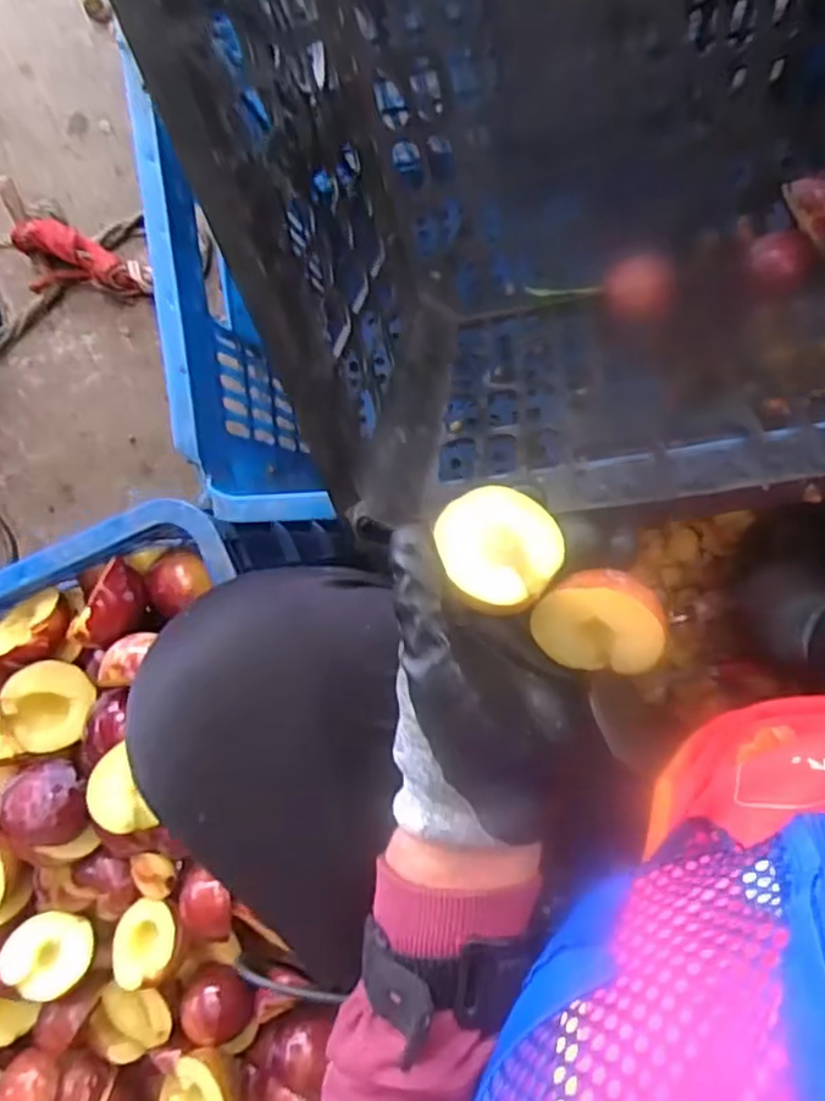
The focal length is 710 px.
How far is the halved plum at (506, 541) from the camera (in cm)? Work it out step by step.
Opposite edges: (435, 548), (566, 548)
Physical span: about 5.3 cm
Apparent span = 566 - 435 = 131 px
Depth = focal length * physical span / apparent span = 710 * 5.3 / 131 = 28.7 cm
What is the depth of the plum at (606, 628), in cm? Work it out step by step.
Opposite edges: (529, 625), (667, 625)
Physical span: about 5.8 cm
Apparent span = 667 - 529 = 138 px
Depth = focal length * physical span / apparent span = 710 * 5.8 / 138 = 29.8 cm
